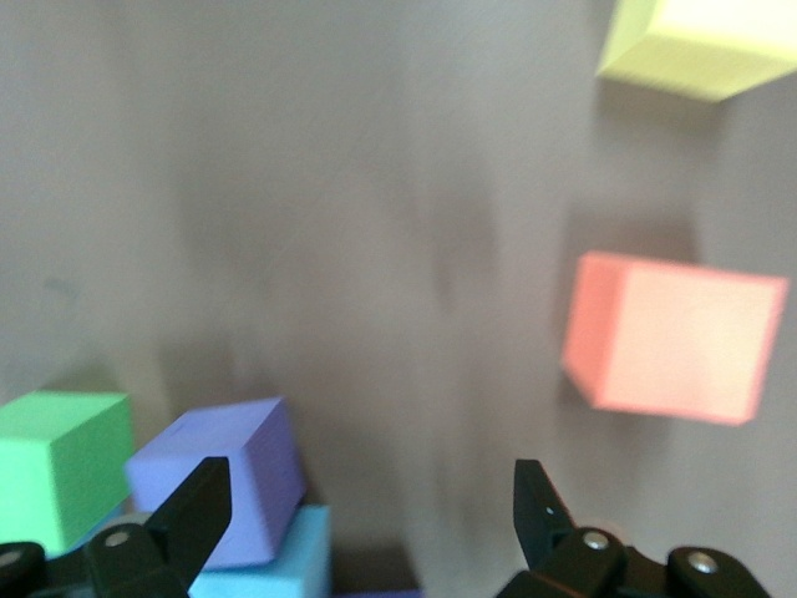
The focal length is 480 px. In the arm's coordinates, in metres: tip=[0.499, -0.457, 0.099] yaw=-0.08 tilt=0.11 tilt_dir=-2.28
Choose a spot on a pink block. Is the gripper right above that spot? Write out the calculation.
Pink block: at (670, 339)
Spot straight below the gripper: (396, 382)
Offset right in the picture: about 0.117 m
Offset up in the picture: about 0.040 m
Picture right, in the arm's axes = (cos(yaw), sin(yaw)) = (cos(-0.08), sin(-0.08)) = (0.997, -0.080)
Picture up, in the arm's axes = (-sin(yaw), cos(yaw)) = (0.080, 0.997)
Move = offset right * picture right + offset up * picture up = 0.117 * (0.997, -0.080) + 0.040 * (0.080, 0.997) = (0.120, 0.031) m
Goal = tip + move = (0.499, -0.457) + (0.120, 0.031) = (0.619, -0.426) m
Length of the move = sqrt(0.120^2 + 0.031^2) = 0.124 m
Lined up (within 0.02 m)? 0.124 >= 0.02, so no
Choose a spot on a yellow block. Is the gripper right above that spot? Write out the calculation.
Yellow block: at (710, 50)
Spot straight below the gripper: (396, 382)
Offset right in the picture: about 0.126 m
Offset up in the picture: about 0.151 m
Picture right, in the arm's axes = (cos(yaw), sin(yaw)) = (cos(-0.08), sin(-0.08)) = (0.997, -0.080)
Picture up, in the arm's axes = (-sin(yaw), cos(yaw)) = (0.080, 0.997)
Move = offset right * picture right + offset up * picture up = 0.126 * (0.997, -0.080) + 0.151 * (0.080, 0.997) = (0.138, 0.140) m
Goal = tip + move = (0.499, -0.457) + (0.138, 0.140) = (0.637, -0.317) m
Length of the move = sqrt(0.138^2 + 0.140^2) = 0.197 m
Lined up (within 0.02 m)? 0.197 >= 0.02, so no
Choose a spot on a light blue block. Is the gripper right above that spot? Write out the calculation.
Light blue block: at (300, 572)
Spot straight below the gripper: (396, 382)
Offset right in the picture: about -0.047 m
Offset up in the picture: about -0.083 m
Picture right, in the arm's axes = (cos(yaw), sin(yaw)) = (cos(-0.08), sin(-0.08)) = (0.997, -0.080)
Picture up, in the arm's axes = (-sin(yaw), cos(yaw)) = (0.080, 0.997)
Move = offset right * picture right + offset up * picture up = -0.047 * (0.997, -0.080) + (-0.083) * (0.080, 0.997) = (-0.053, -0.079) m
Goal = tip + move = (0.499, -0.457) + (-0.053, -0.079) = (0.446, -0.536) m
Length of the move = sqrt((-0.053)^2 + (-0.079)^2) = 0.095 m
Lined up (within 0.02 m)? 0.095 >= 0.02, so no
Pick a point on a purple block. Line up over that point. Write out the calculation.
Purple block: at (244, 432)
Spot straight below the gripper: (396, 382)
Offset right in the picture: about -0.071 m
Offset up in the picture: about -0.011 m
Picture right, in the arm's axes = (cos(yaw), sin(yaw)) = (cos(-0.08), sin(-0.08)) = (0.997, -0.080)
Picture up, in the arm's axes = (-sin(yaw), cos(yaw)) = (0.080, 0.997)
Move = offset right * picture right + offset up * picture up = -0.071 * (0.997, -0.080) + (-0.011) * (0.080, 0.997) = (-0.072, -0.005) m
Goal = tip + move = (0.499, -0.457) + (-0.072, -0.005) = (0.427, -0.462) m
Length of the move = sqrt((-0.072)^2 + (-0.005)^2) = 0.072 m
Lined up before moving (within 0.02 m)? 0.072 >= 0.02, so no
